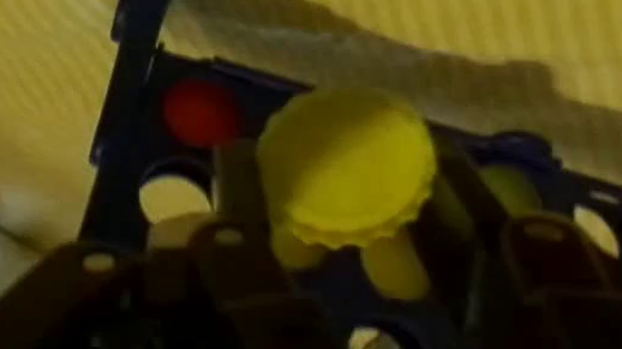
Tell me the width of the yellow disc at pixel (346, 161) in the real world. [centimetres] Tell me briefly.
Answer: 3.0 cm or so.
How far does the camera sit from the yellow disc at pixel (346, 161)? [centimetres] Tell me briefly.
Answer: 14.7 cm or so.
